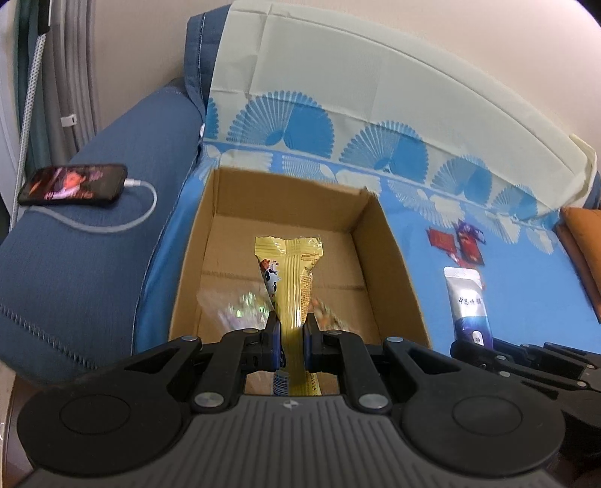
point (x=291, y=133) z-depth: 66 cm.
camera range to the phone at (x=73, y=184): 27 cm.
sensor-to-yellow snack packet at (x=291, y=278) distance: 15 cm.
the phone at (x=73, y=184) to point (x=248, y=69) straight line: 48 cm.
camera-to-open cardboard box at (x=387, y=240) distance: 41 cm.
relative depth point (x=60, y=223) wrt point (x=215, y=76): -31 cm.
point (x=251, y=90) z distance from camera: 58 cm.
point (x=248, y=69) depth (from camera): 55 cm.
